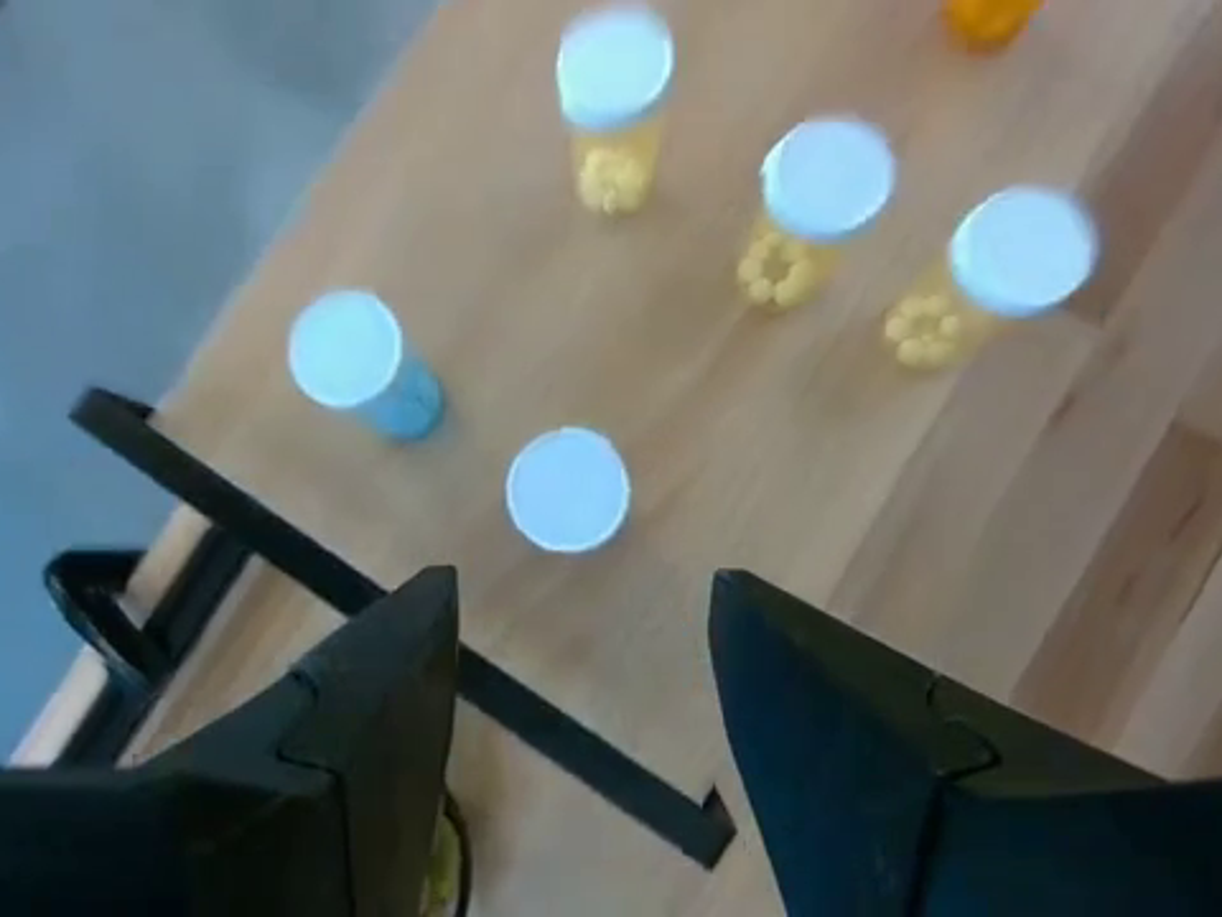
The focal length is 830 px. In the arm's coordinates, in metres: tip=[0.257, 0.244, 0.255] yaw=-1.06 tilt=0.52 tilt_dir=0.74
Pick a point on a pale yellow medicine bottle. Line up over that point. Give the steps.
Pale yellow medicine bottle: pixel (1019, 266)
Where the gripper would land: (619, 604)
Gap right in the image ≈ 0.085 m
Gap up in the image ≈ 0.070 m
Image right, in the arm's axes = (cos(yaw), sin(yaw)) = (cos(-1.06), sin(-1.06)) = (0.489, -0.872)
Image up, in the arm's axes = (-sin(yaw), cos(yaw)) = (0.872, 0.489)
Move = gap right × image right + gap up × image up = 0.085 × (0.489, -0.872) + 0.070 × (0.872, 0.489) = (0.103, -0.040) m
Goal = tip + move = (0.257, 0.244) + (0.103, -0.040) = (0.360, 0.204) m
Length of the move = √(0.103² + (-0.040)²) = 0.110 m
Lined up to begin with (within 0.02 m)? 0.110 ≥ 0.02, so no
